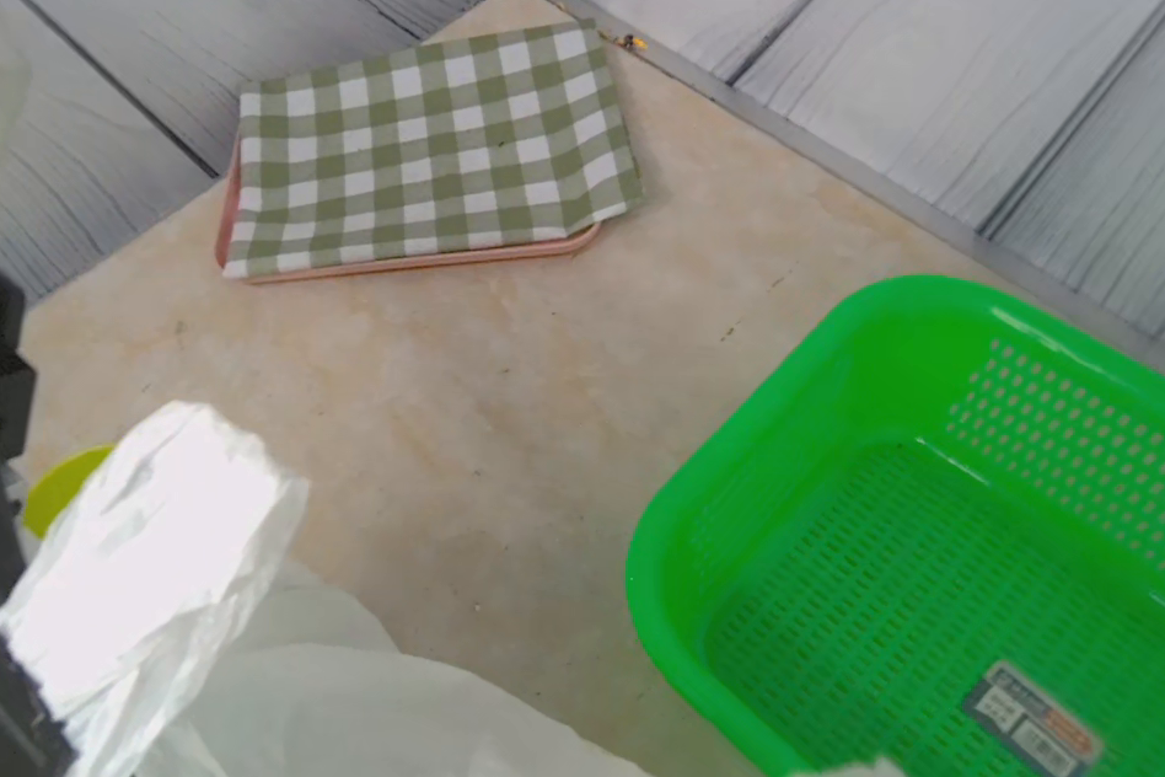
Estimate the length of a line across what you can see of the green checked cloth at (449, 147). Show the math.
Physical size ~ 31.0 cm
Edge pixels: (241, 179), (623, 122)
Size in the image = sqrt((623 - 241)**2 + (179 - 122)**2) = 386 px
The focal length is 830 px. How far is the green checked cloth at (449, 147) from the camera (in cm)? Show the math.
Distance = focal length * physical size / size in the image = 830 * 31.0 / 386 = 66.7 cm
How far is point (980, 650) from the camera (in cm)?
42.1
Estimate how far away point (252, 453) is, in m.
0.131
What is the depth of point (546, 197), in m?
0.615
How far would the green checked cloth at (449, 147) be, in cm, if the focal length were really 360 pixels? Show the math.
Distance = focal length * physical size / size in the image = 360 * 31.0 / 386 = 28.9 cm
